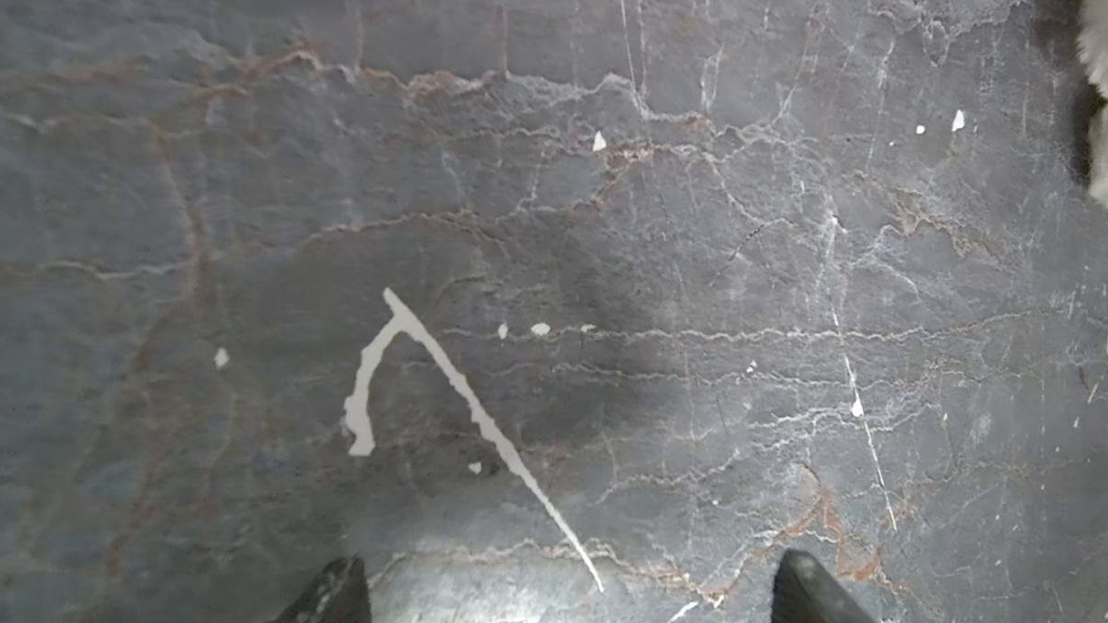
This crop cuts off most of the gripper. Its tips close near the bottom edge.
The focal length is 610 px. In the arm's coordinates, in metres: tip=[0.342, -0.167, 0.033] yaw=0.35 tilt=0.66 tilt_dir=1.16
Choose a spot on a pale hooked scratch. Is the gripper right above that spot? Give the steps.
Pale hooked scratch: pixel (457, 381)
Going straight down, the gripper lands at: (519, 544)
Error right in the picture: about -0.011 m
Error up in the picture: about 0.030 m
Picture right, in the arm's axes = (cos(yaw), sin(yaw)) = (cos(0.35), sin(0.35)) = (0.939, 0.343)
Picture up, in the arm's axes = (-sin(yaw), cos(yaw)) = (-0.343, 0.939)
Move = error right * picture right + error up * picture up = -0.011 * (0.939, 0.343) + 0.030 * (-0.343, 0.939) = (-0.021, 0.024) m
Target = tip + move = (0.342, -0.167) + (-0.021, 0.024) = (0.321, -0.143) m
Length of the move = sqrt((-0.021)^2 + 0.024^2) = 0.032 m
Lined up (within 0.02 m)? 0.032 >= 0.02, so no
